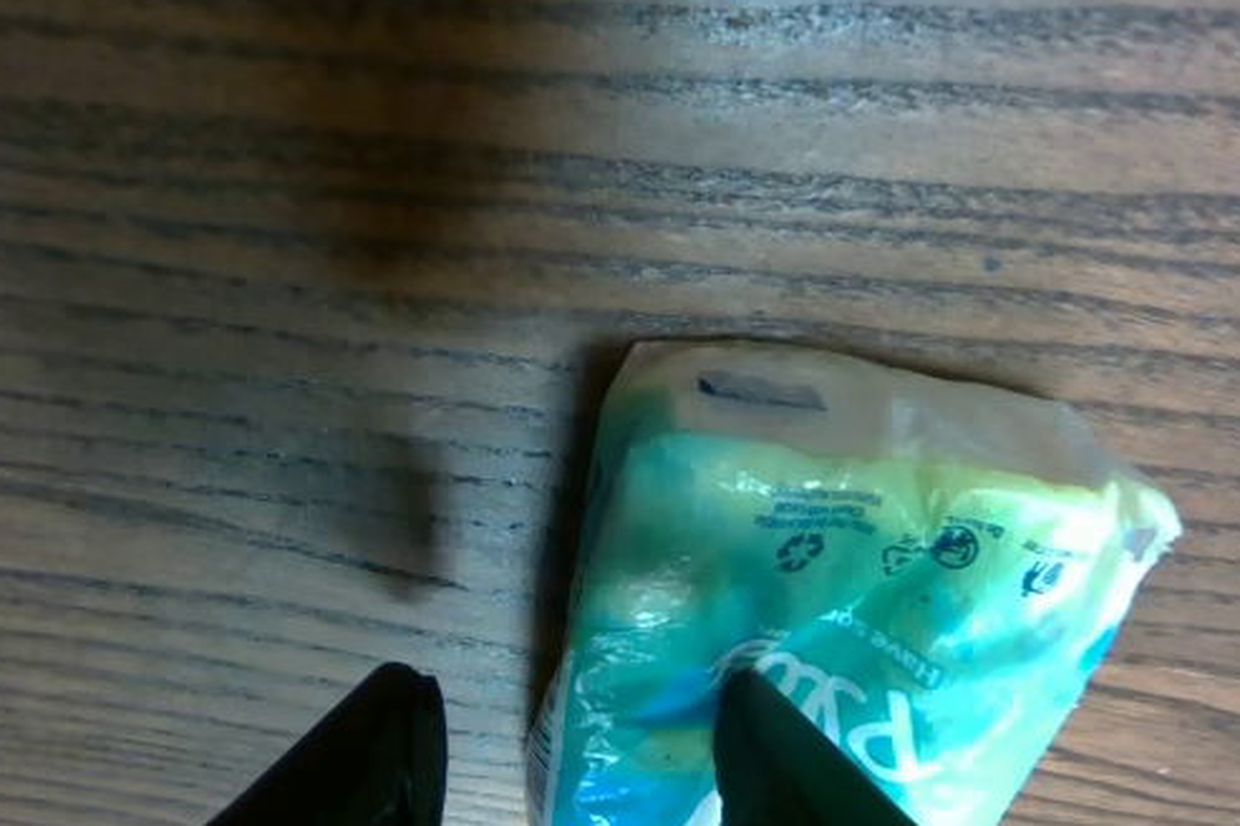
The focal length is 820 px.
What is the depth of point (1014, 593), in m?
0.078
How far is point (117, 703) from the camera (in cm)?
11.1
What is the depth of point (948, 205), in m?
0.084
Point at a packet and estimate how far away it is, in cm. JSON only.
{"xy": [875, 532], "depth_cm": 7.7}
